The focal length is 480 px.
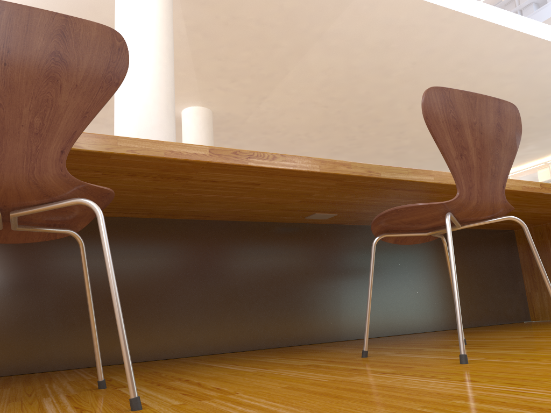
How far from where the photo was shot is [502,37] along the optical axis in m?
5.33

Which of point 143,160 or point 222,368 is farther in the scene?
point 222,368

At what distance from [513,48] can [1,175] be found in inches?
236

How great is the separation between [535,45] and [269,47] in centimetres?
306

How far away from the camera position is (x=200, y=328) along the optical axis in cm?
193

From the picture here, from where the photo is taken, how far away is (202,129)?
6.43 metres

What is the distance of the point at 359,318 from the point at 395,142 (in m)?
6.34

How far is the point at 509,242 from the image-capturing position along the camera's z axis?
9.66 ft

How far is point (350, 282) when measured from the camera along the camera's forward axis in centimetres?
233

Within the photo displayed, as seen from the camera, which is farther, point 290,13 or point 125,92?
point 290,13

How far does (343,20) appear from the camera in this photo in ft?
16.4

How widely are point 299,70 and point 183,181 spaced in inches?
185

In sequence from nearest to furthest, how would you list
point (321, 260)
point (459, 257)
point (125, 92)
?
point (321, 260), point (459, 257), point (125, 92)

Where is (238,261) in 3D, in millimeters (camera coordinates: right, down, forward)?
(-161, 240, 2078)

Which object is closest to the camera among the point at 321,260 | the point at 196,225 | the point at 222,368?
the point at 222,368

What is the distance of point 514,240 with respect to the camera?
2971 mm

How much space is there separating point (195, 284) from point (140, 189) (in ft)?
1.93

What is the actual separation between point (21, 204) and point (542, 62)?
6442mm

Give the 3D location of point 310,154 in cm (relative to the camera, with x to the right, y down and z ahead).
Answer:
(63, -92, 848)

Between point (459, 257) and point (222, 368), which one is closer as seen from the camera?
point (222, 368)

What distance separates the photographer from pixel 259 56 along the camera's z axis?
549 centimetres

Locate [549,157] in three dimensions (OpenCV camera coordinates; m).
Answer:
(5.26, -0.94, 9.17)

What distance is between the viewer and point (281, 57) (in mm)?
5554
